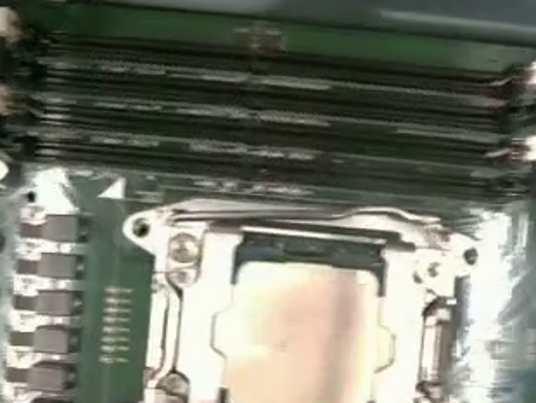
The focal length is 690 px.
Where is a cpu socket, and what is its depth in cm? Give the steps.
Pixel: (305, 320)
Edge pixels: (149, 334), (452, 347)
Size in the image = √((452 − 149)² + (347 − 334)²) = 303 px
Physical size ≈ 8.6 cm
Depth = focal length × physical size ÷ size in the image = 690 × 8.6 ÷ 303 = 19.6 cm
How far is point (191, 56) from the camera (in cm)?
19.6
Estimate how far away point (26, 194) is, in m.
0.196
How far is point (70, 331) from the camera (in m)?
0.192
